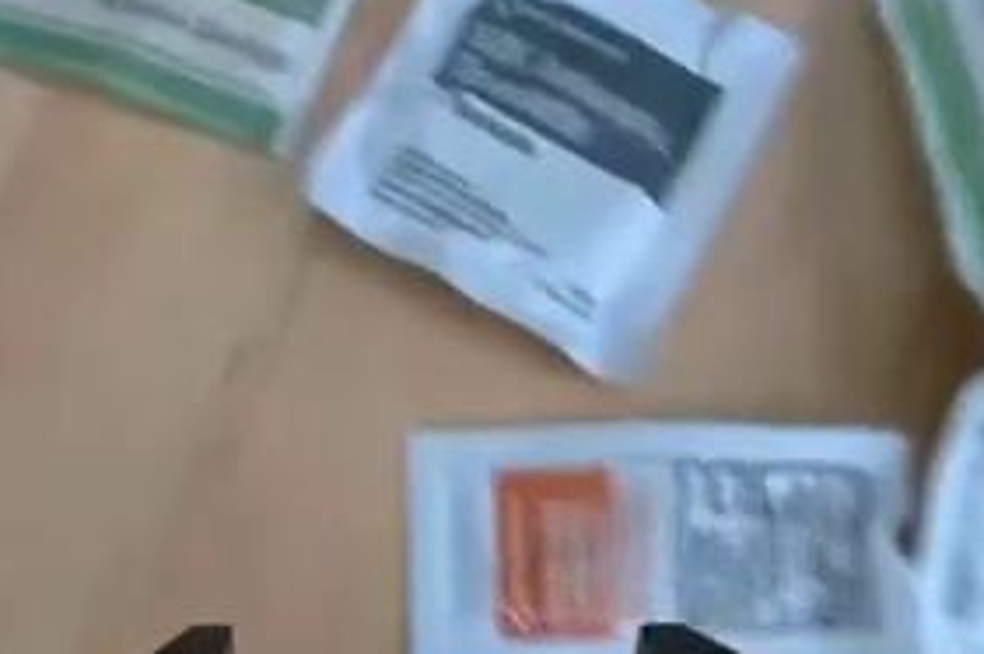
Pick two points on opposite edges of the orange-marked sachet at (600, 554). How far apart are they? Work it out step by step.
True span ≈ 6.2 cm
Edges: (407, 554), (901, 554)
Apparent span = 901 − 407 = 494 px
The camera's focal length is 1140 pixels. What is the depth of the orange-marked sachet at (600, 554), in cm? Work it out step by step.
Depth = focal length × true span / apparent span = 1140 × 6.2 / 494 = 14.3 cm
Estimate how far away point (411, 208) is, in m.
0.150
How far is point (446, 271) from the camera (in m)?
0.148
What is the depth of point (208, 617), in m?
0.144
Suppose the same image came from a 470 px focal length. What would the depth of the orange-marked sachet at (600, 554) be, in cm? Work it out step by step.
Depth = focal length × true span / apparent span = 470 × 6.2 / 494 = 5.9 cm
